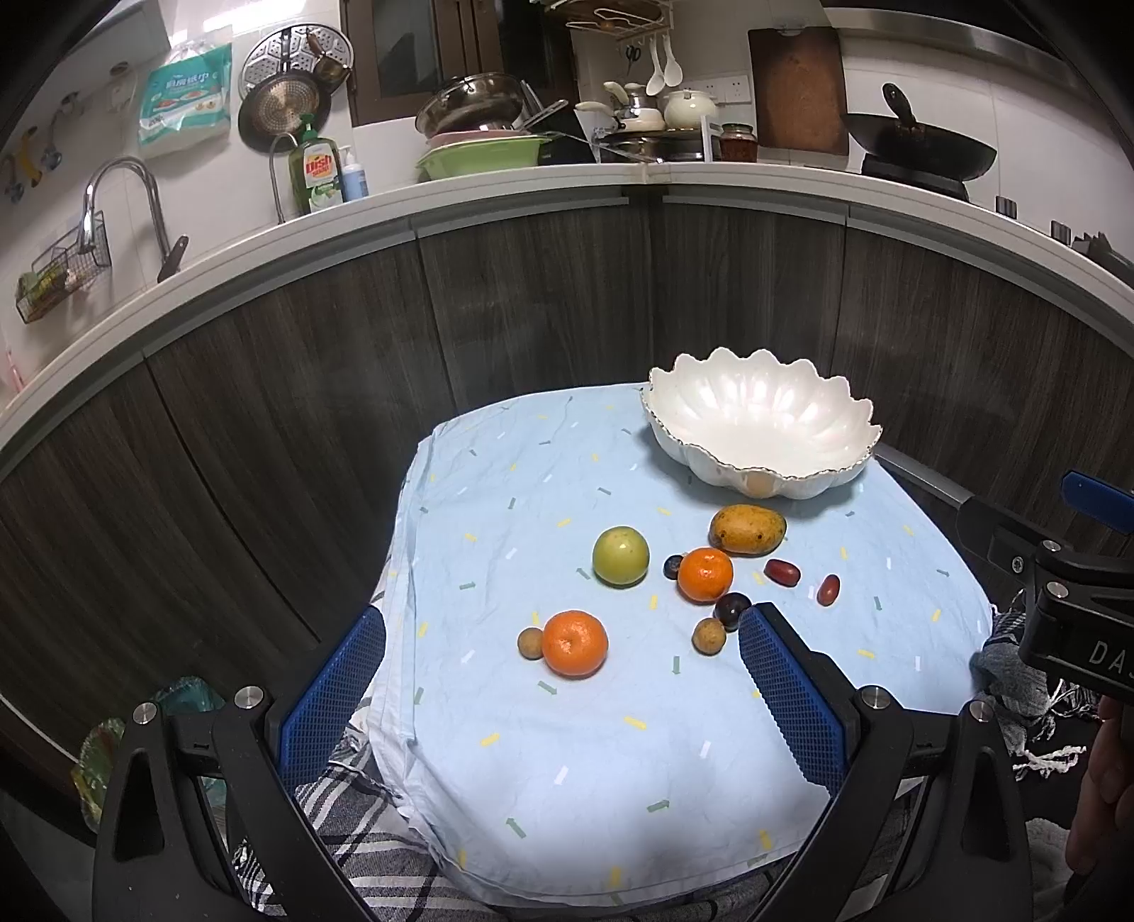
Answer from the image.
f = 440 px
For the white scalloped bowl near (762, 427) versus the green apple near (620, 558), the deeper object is the white scalloped bowl.
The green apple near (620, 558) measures 5 cm across.
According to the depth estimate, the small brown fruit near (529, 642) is 31 cm from the camera.
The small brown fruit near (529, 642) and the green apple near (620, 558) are 10 cm apart.
